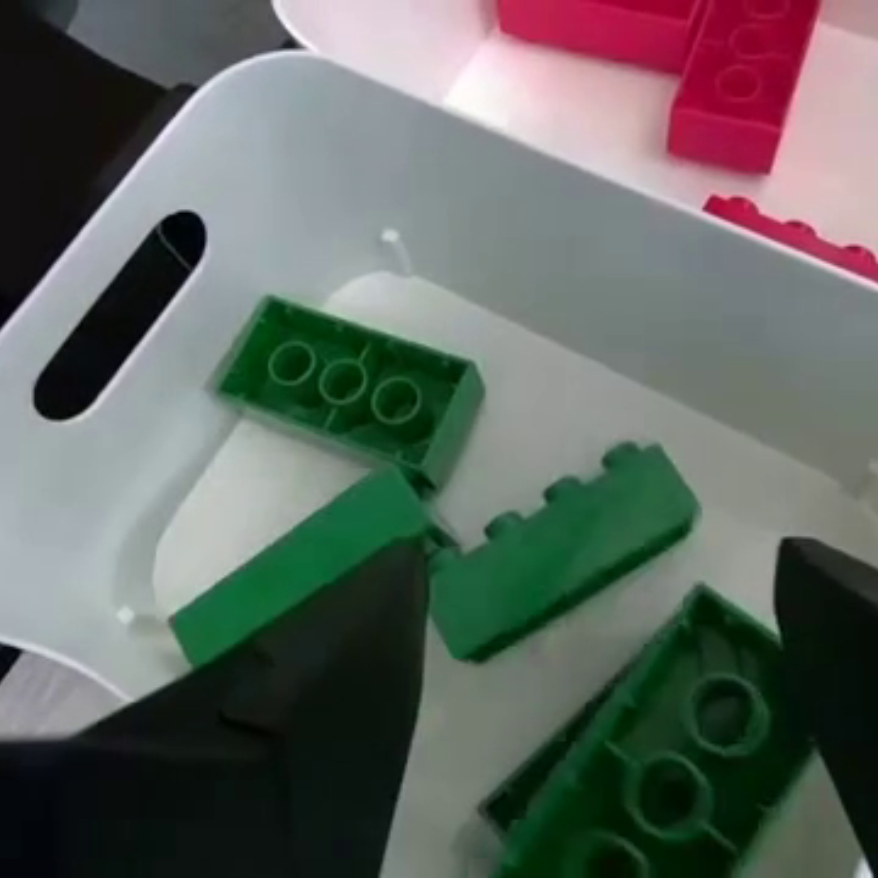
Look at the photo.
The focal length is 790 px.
Input: After turning the image 90 degrees clockwise, is the red block near (752, 47) below or above the small green block near (376, 513)?
Output: below
Input: After a horizontal flip (left swapped with right), which half of the image would the red block near (752, 47) be in, left or right?
Output: left
